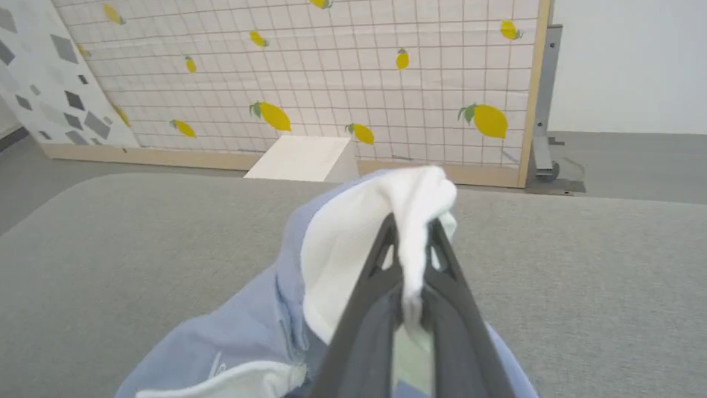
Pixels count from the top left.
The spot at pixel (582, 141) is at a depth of 38.5 inches.
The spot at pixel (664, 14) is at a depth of 28.2 inches.
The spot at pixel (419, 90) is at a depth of 33.6 inches.
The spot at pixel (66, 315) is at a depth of 15.2 inches.
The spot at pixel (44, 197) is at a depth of 54.9 inches.
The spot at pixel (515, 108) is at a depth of 31.3 inches.
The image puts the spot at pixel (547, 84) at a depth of 34.7 inches.
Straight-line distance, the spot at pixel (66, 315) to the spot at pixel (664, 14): 45.4 inches.
